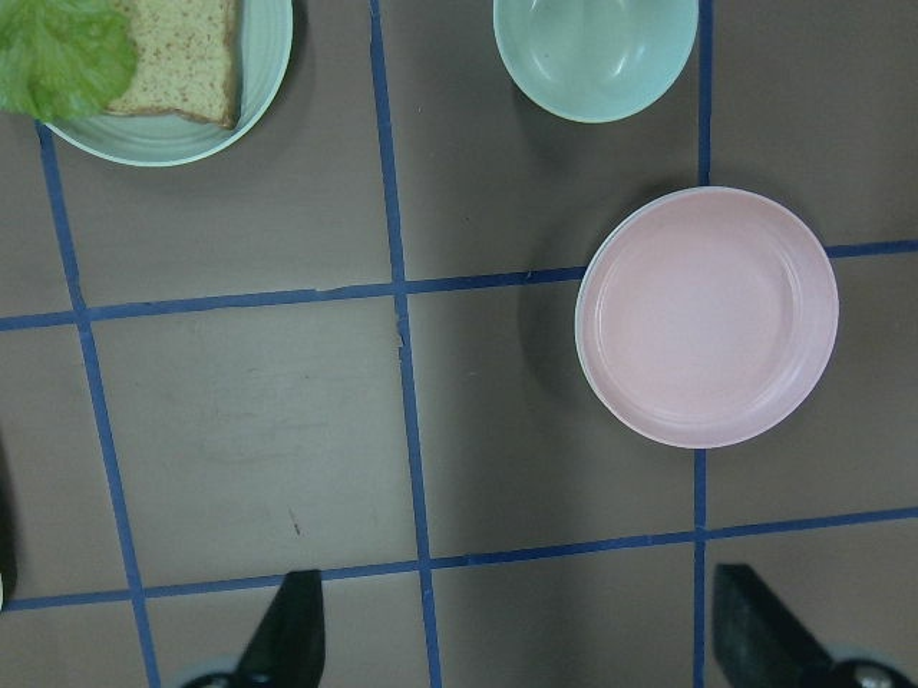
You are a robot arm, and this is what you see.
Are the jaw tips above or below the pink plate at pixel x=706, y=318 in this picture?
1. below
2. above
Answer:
1. below
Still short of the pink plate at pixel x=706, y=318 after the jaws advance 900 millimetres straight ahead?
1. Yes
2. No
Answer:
2. No
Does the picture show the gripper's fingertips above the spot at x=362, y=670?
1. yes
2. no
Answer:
1. yes
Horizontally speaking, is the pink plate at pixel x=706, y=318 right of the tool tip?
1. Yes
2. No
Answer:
1. Yes
